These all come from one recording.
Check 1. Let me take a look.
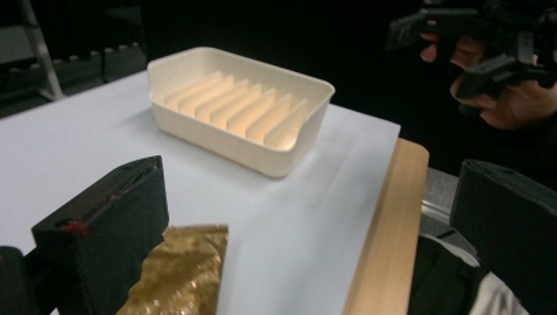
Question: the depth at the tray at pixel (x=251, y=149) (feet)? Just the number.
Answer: 1.2

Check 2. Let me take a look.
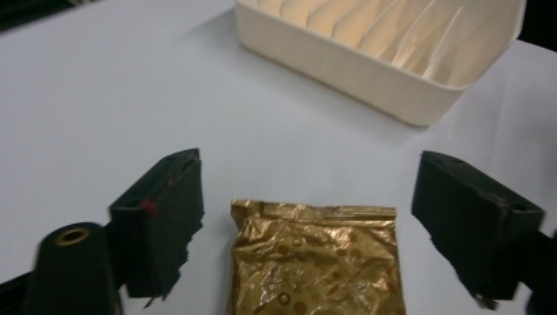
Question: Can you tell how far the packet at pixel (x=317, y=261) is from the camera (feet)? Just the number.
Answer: 0.5

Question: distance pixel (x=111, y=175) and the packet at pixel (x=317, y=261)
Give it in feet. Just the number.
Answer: 0.5

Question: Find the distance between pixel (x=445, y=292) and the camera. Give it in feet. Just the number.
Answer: 0.6

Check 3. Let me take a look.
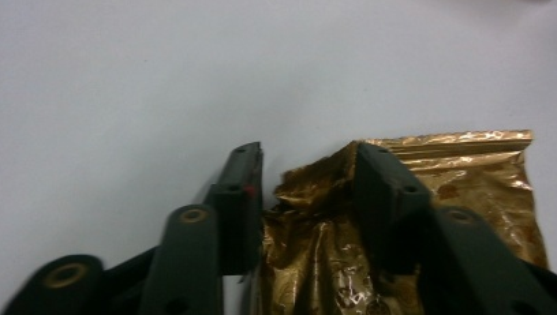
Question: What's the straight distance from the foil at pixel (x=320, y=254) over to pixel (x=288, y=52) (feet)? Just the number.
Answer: 0.3

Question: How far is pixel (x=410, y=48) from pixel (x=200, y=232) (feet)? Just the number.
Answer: 0.4

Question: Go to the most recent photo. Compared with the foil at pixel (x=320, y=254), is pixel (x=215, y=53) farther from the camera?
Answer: Yes.

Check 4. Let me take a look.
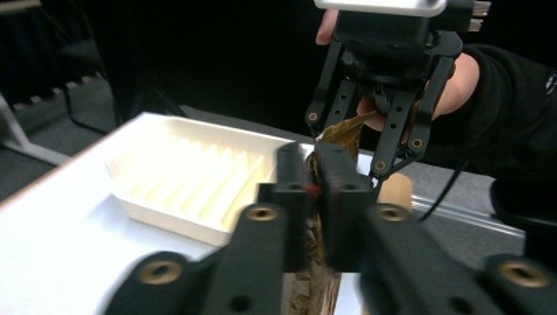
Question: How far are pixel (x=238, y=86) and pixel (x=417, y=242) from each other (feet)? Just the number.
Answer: 4.4

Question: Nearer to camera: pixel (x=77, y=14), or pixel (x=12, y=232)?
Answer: pixel (x=12, y=232)

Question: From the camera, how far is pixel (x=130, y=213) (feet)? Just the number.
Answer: 1.3

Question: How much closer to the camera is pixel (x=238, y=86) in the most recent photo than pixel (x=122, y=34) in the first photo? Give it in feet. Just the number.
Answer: 3.5

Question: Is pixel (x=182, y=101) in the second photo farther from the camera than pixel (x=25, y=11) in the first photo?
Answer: No.

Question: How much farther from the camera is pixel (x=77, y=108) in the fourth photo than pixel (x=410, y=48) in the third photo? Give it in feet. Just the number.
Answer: 6.2

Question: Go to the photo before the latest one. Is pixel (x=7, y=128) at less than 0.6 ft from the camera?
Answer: Yes.

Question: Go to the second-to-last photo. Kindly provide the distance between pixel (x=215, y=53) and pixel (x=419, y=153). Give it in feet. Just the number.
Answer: 0.3

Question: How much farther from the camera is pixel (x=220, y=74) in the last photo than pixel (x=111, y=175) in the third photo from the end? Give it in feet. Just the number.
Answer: 3.7

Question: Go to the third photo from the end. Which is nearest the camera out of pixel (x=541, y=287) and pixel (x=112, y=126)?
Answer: pixel (x=541, y=287)

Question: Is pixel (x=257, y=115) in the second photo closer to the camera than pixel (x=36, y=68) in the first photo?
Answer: Yes.

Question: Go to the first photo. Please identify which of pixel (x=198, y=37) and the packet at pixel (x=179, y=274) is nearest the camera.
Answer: packet at pixel (x=179, y=274)

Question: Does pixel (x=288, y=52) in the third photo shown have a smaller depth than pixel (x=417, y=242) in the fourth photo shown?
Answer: No.

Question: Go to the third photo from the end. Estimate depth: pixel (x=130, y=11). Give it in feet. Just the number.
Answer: 1.1

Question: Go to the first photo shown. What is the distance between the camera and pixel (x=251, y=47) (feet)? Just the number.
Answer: 4.0

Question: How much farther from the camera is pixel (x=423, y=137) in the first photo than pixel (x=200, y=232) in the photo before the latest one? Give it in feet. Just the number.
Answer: 3.3

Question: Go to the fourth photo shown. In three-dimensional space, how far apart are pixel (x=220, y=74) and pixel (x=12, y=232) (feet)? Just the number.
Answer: 3.5

